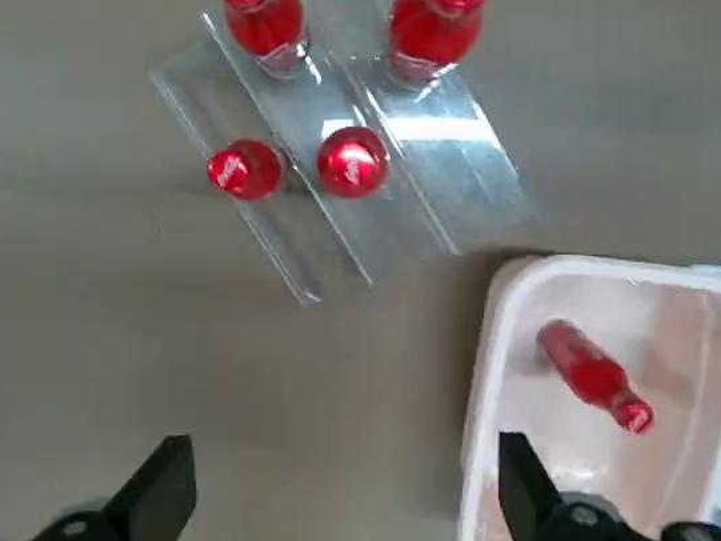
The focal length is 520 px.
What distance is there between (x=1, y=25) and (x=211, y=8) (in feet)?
0.704

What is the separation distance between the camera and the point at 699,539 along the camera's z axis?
0.086 m

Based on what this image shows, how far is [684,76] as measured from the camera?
531mm

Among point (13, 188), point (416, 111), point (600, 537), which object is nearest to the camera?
point (600, 537)

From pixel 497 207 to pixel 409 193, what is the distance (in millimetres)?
98

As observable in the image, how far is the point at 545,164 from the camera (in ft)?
1.817

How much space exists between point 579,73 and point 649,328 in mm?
301

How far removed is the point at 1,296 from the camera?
0.594 m

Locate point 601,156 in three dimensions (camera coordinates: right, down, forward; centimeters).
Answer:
(26.4, -12.5, 55.1)

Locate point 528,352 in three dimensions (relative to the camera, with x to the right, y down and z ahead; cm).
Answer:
(19.7, 9.6, 60.1)

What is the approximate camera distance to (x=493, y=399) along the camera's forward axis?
18.24 inches

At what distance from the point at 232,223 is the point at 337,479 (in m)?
0.335

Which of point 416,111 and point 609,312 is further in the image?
point 609,312

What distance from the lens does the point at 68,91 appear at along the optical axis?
544 millimetres

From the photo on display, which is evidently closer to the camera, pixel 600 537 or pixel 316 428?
pixel 600 537

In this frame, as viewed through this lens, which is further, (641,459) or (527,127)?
(641,459)

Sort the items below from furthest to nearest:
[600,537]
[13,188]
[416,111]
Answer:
[13,188]
[416,111]
[600,537]

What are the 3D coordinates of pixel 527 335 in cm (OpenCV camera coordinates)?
(19.4, 7.5, 59.6)

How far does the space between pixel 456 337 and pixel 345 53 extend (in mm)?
335

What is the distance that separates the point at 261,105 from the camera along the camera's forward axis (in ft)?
1.768

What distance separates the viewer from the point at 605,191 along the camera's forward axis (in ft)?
1.835

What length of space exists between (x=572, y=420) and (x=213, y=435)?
433mm

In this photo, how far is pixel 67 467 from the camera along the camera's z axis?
639mm
